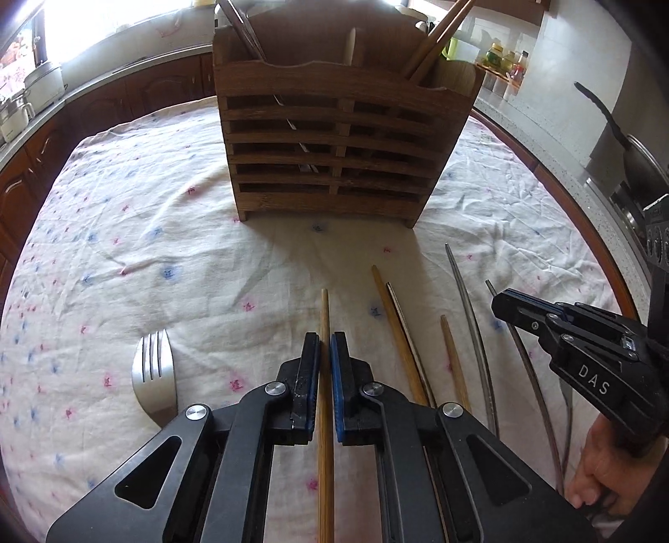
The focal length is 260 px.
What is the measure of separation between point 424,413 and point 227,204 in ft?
0.640

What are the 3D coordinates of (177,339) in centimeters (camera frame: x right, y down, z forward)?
(-8.5, 3.8, 13.1)

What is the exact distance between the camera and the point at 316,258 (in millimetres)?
174

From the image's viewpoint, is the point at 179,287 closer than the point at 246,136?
No

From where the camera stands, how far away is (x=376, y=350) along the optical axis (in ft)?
0.467

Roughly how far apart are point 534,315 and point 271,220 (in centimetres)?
19.4

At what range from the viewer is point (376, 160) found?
0.496ft

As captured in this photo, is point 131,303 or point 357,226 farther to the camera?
point 357,226

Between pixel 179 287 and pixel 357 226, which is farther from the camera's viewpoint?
pixel 357 226

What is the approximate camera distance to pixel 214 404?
0.377 feet

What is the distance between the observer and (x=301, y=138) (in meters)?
0.134

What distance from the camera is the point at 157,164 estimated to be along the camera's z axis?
8.74 inches

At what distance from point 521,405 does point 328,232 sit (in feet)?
0.640

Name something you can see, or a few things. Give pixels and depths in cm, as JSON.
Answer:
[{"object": "wooden utensil holder", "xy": [339, 142], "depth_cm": 13.8}, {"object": "wooden chopstick", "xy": [324, 309], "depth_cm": 14.4}, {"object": "white tablecloth", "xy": [167, 234], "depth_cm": 17.1}, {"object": "fork", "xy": [153, 376], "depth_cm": 10.7}]

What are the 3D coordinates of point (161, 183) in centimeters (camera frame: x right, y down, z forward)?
(-15.6, -8.8, 20.4)

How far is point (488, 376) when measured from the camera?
0.136m

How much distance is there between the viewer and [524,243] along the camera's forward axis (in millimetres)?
216

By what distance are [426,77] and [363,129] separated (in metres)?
0.075
